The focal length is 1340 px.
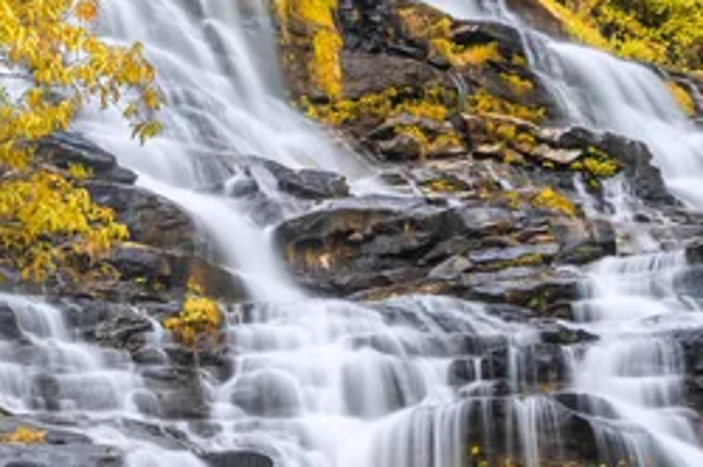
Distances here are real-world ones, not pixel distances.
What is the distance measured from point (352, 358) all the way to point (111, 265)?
3996 millimetres

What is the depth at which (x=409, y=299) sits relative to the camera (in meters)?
19.8

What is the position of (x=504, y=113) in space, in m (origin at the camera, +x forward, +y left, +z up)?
(29.25, -3.19, 2.52)

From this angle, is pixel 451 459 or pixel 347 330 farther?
pixel 347 330

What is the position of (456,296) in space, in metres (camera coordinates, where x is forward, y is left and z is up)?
(20.15, -1.53, -0.94)

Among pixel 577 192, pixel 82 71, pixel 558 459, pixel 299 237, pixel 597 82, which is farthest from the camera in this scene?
pixel 597 82

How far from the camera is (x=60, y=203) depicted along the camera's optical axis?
11.2 m

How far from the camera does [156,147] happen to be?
2423 cm

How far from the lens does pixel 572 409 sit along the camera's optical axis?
50.5 ft

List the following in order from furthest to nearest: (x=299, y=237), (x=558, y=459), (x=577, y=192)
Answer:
(x=577, y=192) > (x=299, y=237) > (x=558, y=459)

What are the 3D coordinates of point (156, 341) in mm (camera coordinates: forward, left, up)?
(17026, 2502, -1388)

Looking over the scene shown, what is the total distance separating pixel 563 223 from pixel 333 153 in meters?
6.42

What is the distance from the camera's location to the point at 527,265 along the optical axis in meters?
21.3

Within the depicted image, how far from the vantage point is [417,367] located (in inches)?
678

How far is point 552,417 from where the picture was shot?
15.2 m

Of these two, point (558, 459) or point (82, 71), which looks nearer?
point (82, 71)

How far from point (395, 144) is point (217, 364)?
1173 centimetres

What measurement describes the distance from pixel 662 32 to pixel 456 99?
10.4 m

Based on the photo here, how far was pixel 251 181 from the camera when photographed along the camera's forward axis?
23.6 m

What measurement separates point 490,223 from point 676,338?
5.63 m

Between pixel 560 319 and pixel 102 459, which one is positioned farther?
pixel 560 319

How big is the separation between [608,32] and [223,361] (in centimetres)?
2363

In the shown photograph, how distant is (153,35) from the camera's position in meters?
28.2
